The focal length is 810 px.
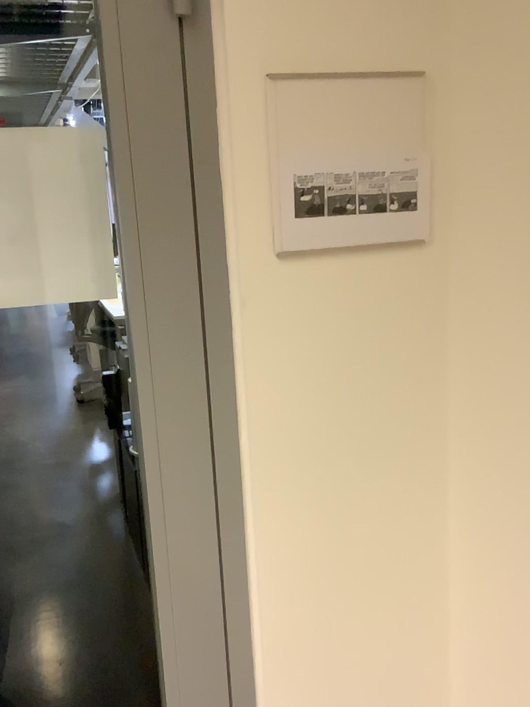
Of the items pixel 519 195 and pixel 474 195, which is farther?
pixel 474 195

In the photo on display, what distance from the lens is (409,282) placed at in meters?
1.10

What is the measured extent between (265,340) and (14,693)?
6.87 feet

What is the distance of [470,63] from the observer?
1008mm

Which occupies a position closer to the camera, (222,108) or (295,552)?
(222,108)

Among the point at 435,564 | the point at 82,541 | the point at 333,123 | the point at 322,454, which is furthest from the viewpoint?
the point at 82,541

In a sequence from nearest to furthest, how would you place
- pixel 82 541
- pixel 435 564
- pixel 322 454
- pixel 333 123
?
pixel 333 123, pixel 322 454, pixel 435 564, pixel 82 541

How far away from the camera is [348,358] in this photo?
43.1 inches

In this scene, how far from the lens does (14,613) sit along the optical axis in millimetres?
3071

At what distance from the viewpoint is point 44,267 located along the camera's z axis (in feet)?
3.35

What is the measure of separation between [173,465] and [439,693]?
0.57 meters

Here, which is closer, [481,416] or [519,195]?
[519,195]

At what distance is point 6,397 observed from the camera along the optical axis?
231 cm

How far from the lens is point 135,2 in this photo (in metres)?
0.95

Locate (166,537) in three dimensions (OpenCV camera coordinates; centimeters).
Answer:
(-13, 25, 108)

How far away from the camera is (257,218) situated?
1019 millimetres

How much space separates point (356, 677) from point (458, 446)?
15.0 inches

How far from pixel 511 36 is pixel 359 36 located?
0.19m

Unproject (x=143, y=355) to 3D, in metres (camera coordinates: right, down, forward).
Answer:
(-0.15, 0.00, 1.03)

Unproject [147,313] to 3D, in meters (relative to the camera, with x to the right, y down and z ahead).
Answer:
(-0.15, -0.05, 1.02)

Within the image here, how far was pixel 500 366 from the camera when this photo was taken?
1.02 meters

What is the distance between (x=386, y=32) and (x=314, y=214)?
0.24 metres

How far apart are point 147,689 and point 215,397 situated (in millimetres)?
1845
